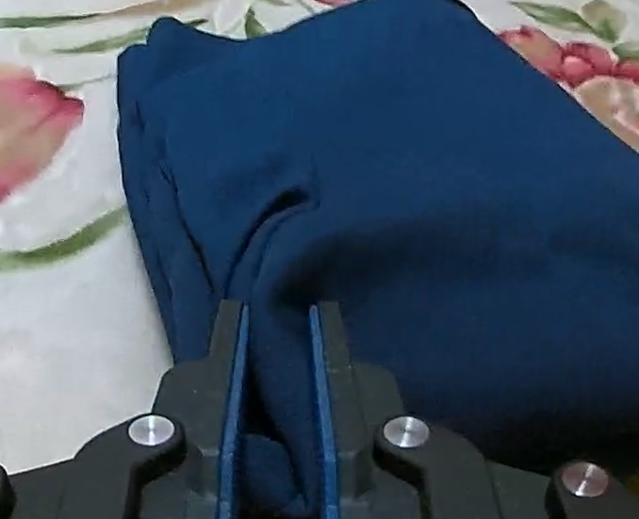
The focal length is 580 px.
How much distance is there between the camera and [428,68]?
27.9 cm

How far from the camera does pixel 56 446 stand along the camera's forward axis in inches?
6.59

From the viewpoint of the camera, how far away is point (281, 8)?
17.49 inches

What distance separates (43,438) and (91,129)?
18.5cm

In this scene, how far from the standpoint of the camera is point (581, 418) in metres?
0.15

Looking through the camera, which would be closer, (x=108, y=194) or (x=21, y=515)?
(x=21, y=515)

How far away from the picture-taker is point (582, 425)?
5.98 inches

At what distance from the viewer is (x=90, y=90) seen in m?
0.32

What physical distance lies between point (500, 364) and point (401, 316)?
32 mm

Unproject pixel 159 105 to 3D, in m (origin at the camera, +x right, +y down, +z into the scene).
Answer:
(-0.072, -0.069, 0.251)

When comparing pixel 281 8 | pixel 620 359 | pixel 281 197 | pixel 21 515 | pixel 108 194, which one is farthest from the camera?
pixel 281 8

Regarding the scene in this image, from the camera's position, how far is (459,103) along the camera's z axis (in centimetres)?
25.9

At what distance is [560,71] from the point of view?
1.380 ft

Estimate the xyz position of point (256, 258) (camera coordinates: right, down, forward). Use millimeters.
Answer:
(-18, 0, 170)

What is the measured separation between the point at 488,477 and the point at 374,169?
152 mm

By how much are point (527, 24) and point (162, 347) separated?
1.472 feet

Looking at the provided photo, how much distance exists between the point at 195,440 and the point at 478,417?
0.09 meters

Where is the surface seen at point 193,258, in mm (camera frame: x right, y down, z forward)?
(-39, 0, 180)

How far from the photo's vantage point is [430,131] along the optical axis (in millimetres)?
239

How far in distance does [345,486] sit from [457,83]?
235 millimetres

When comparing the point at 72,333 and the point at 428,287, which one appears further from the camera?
the point at 72,333

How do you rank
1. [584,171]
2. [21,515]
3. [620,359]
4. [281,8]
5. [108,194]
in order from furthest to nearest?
[281,8]
[108,194]
[584,171]
[620,359]
[21,515]

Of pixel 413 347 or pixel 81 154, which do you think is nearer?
pixel 413 347
